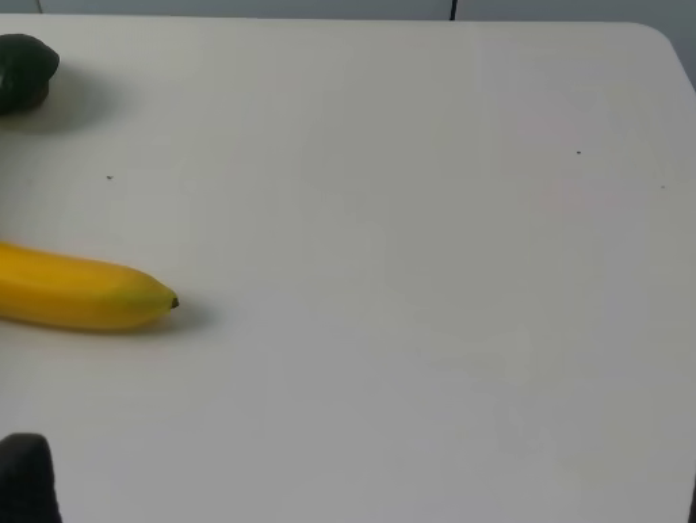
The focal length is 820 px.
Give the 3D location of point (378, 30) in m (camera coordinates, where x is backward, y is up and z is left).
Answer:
(-0.636, 0.179, -0.024)

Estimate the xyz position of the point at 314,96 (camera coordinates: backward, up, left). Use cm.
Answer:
(-58.1, 11.7, 2.3)

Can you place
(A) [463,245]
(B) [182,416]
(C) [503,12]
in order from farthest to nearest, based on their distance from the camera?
1. (C) [503,12]
2. (A) [463,245]
3. (B) [182,416]

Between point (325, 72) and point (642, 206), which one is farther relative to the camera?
point (325, 72)

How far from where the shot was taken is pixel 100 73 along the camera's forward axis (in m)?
0.58

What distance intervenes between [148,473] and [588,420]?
0.725 feet

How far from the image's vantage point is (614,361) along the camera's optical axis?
0.45 m

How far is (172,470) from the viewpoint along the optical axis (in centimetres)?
39.7

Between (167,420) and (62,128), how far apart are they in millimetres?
235

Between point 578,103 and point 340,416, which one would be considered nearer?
point 340,416

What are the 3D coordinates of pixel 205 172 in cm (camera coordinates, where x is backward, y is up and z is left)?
(-52.7, 5.7, 9.1)

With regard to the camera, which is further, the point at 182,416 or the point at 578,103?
the point at 578,103

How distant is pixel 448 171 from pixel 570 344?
146mm

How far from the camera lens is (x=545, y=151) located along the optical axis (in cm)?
56.0

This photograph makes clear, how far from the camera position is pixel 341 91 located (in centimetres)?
58.6

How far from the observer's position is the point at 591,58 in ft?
2.06

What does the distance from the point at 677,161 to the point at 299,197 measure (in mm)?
259

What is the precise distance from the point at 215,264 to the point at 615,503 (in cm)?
24.7

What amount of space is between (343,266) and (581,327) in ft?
0.46

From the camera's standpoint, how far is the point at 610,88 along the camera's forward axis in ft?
2.00

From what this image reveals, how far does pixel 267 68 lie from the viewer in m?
0.60

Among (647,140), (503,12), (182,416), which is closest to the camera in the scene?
(182,416)

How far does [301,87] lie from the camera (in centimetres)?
58.7
